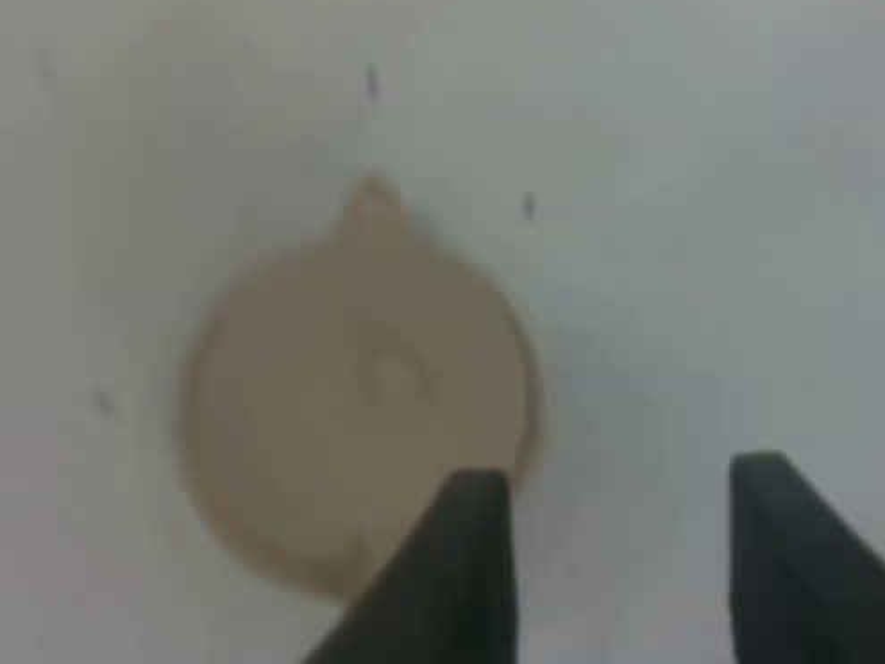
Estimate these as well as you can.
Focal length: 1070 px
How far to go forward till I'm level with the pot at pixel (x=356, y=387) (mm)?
Around 193 mm forward.
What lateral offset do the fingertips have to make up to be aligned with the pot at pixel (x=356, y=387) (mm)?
70 mm to the left or so.
